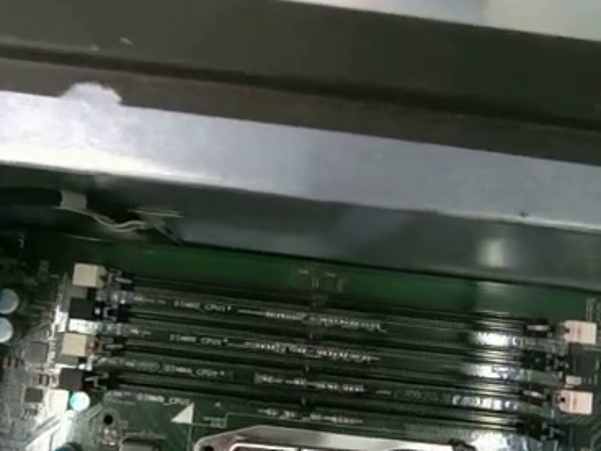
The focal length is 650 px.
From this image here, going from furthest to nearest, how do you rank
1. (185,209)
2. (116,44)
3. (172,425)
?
(172,425) > (185,209) > (116,44)

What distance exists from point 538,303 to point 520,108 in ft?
0.547

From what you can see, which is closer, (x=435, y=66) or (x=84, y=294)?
(x=435, y=66)

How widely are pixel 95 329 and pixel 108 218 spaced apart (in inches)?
1.36

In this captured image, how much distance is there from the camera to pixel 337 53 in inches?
2.44

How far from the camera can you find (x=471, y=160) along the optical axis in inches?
2.47

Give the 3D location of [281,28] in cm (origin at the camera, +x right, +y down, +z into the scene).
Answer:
(-0.2, -1.9, 6.2)

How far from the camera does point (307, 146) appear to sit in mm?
62

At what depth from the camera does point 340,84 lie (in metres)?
0.062

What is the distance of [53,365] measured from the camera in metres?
0.202

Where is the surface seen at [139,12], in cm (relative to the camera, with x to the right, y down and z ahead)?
(-1.5, -2.0, 6.1)

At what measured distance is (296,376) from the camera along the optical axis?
206 millimetres

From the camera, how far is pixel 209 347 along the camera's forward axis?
20.5 centimetres

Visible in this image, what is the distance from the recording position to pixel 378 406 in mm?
207

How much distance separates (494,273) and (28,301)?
0.149 meters

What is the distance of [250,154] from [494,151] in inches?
0.92

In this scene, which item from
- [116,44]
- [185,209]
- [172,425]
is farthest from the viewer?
[172,425]

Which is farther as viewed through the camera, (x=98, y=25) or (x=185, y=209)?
(x=185, y=209)

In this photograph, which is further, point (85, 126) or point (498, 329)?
point (498, 329)

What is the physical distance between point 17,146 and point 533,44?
0.051 meters

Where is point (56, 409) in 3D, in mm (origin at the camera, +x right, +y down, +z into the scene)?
(-78, 58, 200)

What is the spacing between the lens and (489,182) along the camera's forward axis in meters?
0.063

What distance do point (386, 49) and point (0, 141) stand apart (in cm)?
3.8
